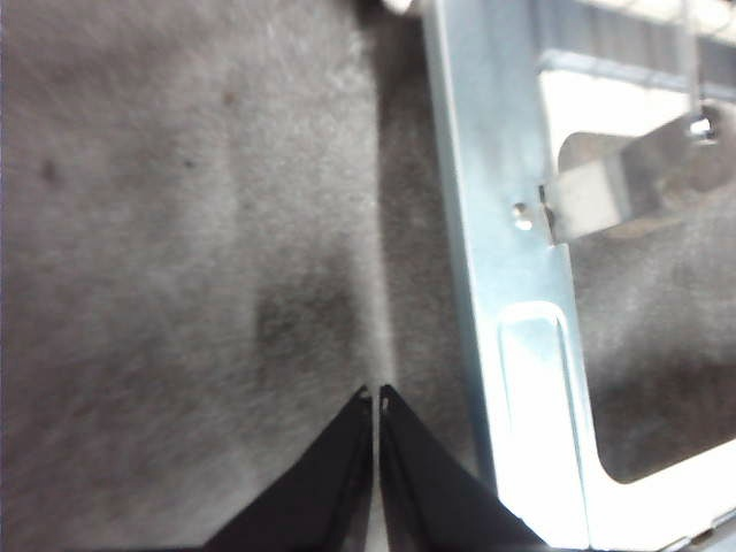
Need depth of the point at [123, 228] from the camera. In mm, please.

118 mm

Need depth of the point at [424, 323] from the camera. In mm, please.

153 mm

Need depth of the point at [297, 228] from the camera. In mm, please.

138 mm

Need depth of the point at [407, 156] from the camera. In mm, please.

158 mm

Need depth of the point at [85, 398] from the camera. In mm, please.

110 mm

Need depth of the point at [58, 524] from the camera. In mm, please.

104 mm

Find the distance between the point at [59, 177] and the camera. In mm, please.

113 mm

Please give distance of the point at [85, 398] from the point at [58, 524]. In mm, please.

25 mm

